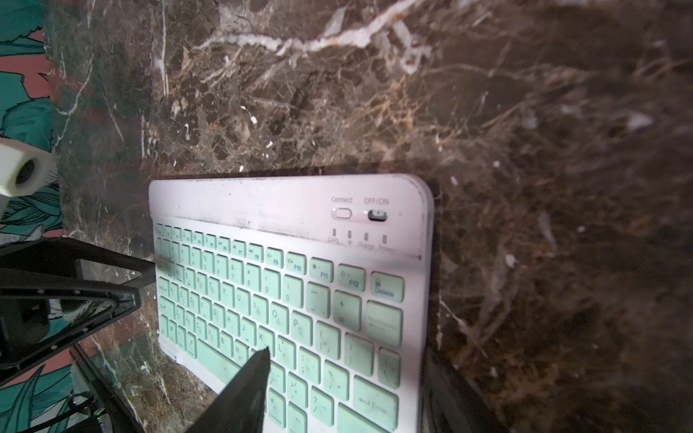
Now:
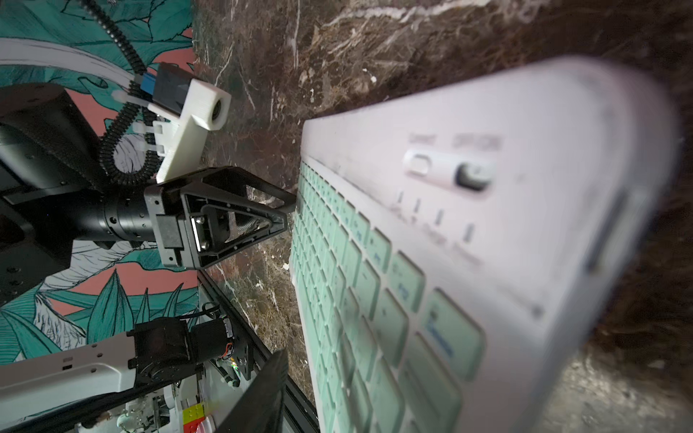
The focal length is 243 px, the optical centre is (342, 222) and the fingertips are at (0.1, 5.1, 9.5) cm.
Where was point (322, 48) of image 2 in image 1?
[194, 75]
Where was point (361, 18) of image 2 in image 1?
[234, 44]
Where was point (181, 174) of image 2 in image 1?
out of view
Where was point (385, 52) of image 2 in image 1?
[263, 88]
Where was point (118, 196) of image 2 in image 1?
out of view
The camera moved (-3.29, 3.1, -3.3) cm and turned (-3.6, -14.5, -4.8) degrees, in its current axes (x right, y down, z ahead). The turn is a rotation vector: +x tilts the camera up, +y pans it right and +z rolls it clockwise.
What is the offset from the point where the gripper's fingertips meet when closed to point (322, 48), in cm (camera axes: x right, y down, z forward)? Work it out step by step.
In image 1: (194, 75)
Lens distortion: small
With the camera's turn undone = (194, 75) rotated by (3.6, 14.5, 4.8) degrees = (276, 62)
Disparity in x = 276 - 322 = -46 px
Pixels from centre = 276 - 342 = -66 px
Depth = (focal length * move right - pixels from centre * move ahead) / disparity = (243 * (-3.29) - (-66) * (-3.3)) / (-46) = (-799.47 - 217.8) / (-46) = -1017.27 / (-46) = 22.1 cm
Right of the camera ~ -1.9 cm
Down from the camera ~ -14.7 cm
Offset = (right, down, depth) - fingertips = (-1.9, -14.7, 22.1) - (0.1, 5.1, 9.5) = (-2.0, -19.8, 12.6) cm
Would the fingertips close on that exact spot? no
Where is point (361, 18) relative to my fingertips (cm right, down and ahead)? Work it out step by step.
In image 1: (234, 44)
Lens distortion: small
With the camera's turn undone = (234, 44) rotated by (3.6, 14.5, 4.8) degrees = (313, 27)
Disparity in x = 313 - 361 = -48 px
Pixels from centre = 313 - 342 = -29 px
Depth = (focal length * move right - pixels from centre * move ahead) / disparity = (243 * (-3.29) - (-29) * (-3.3)) / (-48) = (-799.47 - 95.7) / (-48) = -895.17 / (-48) = 18.6 cm
Right of the camera ~ 1.4 cm
Down from the camera ~ -14.6 cm
Offset = (right, down, depth) - fingertips = (1.4, -14.6, 18.6) - (0.1, 5.1, 9.5) = (1.3, -19.7, 9.1) cm
Would the fingertips close on that exact spot? no
